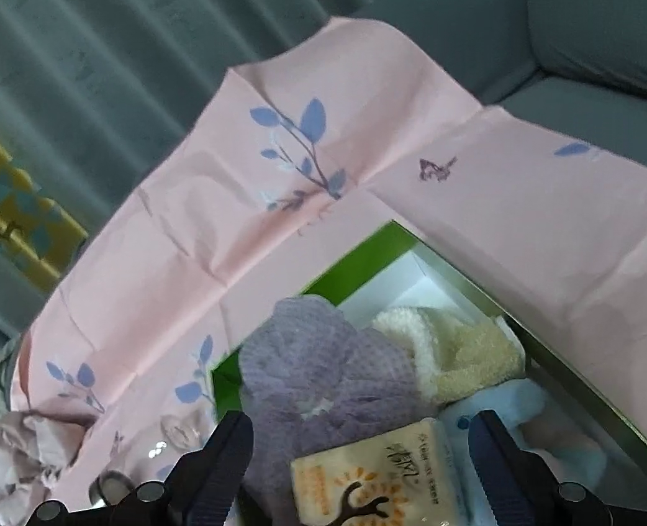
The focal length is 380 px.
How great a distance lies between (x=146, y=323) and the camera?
568mm

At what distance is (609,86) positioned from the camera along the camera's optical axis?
382 millimetres

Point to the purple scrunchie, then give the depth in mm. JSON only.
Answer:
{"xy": [315, 382], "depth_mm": 199}

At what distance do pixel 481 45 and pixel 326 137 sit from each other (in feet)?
0.97

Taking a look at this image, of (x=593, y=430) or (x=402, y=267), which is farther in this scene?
(x=402, y=267)

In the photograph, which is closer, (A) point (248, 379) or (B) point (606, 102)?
(A) point (248, 379)

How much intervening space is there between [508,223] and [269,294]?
0.28 meters

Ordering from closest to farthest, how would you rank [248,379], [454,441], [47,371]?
[454,441] < [248,379] < [47,371]

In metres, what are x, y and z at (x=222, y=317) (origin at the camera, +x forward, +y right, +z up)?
(0.491, -0.134, -0.068)

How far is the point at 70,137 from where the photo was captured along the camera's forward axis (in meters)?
0.79

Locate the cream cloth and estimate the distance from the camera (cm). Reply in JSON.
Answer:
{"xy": [464, 354], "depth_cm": 18.9}

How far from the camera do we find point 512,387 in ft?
0.51

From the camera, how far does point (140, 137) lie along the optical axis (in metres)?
0.86

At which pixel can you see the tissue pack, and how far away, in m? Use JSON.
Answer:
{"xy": [377, 503], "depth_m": 0.129}

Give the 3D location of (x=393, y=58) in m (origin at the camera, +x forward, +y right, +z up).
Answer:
(0.492, 0.092, 0.299)

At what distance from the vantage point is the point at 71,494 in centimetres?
46.5

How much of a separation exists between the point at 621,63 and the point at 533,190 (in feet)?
0.82

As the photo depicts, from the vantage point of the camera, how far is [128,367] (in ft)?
1.93

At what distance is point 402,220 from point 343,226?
0.272ft

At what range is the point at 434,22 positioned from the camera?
49.2 centimetres
